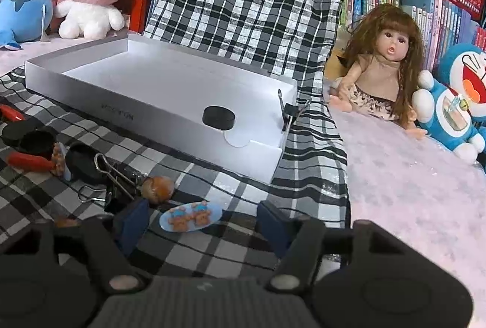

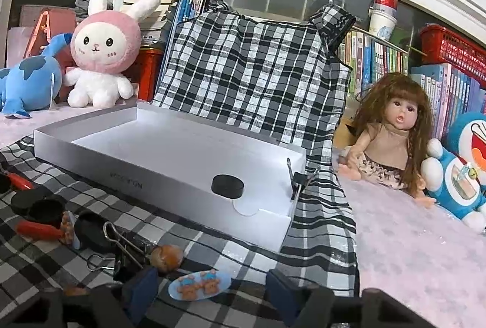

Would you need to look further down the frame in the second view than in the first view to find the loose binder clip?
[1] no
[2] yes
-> 2
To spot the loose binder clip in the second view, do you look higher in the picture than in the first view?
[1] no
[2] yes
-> 1
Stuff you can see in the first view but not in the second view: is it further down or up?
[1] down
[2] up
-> 1
